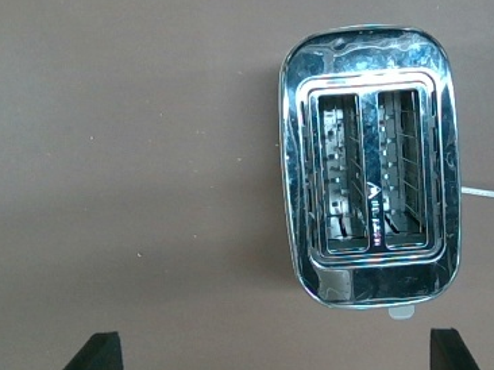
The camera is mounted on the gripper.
Teleop here, how wide is the silver two-slot toaster at (369,134) so I can set the jaws?
0.153m.
Need the silver two-slot toaster at (369,134)'s length.
0.245m.
